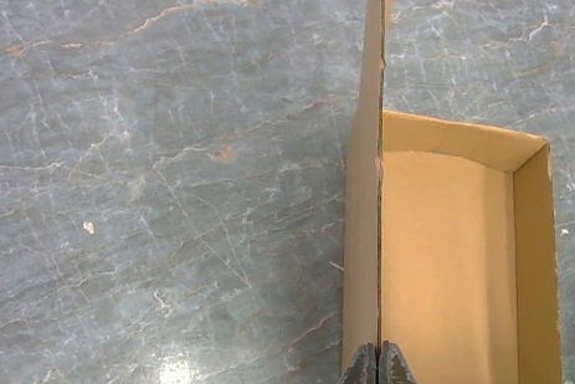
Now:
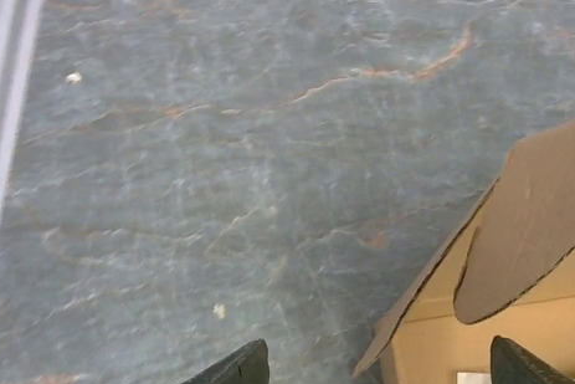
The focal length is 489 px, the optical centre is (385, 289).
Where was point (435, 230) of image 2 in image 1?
[279, 140]
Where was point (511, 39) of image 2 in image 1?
out of view
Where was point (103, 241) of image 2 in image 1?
out of view
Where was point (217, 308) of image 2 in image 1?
[86, 225]
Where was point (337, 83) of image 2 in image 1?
[173, 12]
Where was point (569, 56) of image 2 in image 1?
out of view
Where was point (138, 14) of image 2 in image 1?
out of view
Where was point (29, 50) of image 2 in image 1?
out of view
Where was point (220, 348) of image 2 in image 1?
[94, 259]
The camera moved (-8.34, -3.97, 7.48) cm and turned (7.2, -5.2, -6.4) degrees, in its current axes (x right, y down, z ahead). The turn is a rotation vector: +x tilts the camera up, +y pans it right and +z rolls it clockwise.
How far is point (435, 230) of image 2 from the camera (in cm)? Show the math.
Same point in image 1: (279, 140)
Lens distortion: small
Corrected for the turn = (279, 140) rotated by (-7.2, 5.2, 6.4) degrees = (340, 199)
Parallax in x = 340 − 435 = -95 px
Pixels from centre = 340 − 385 = -45 px
Depth = (focal length × move right − pixels from centre × move ahead) ÷ parallax = (489 × (-8.34) − (-45) × 7.48) ÷ (-95) = (-4078.26 − (-336.6)) ÷ (-95) = -3741.66 ÷ (-95) = 39.4 cm
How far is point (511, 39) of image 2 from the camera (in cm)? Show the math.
Same point in image 1: out of view, so can't triangulate
Depth by eye ≈ 44.8 cm
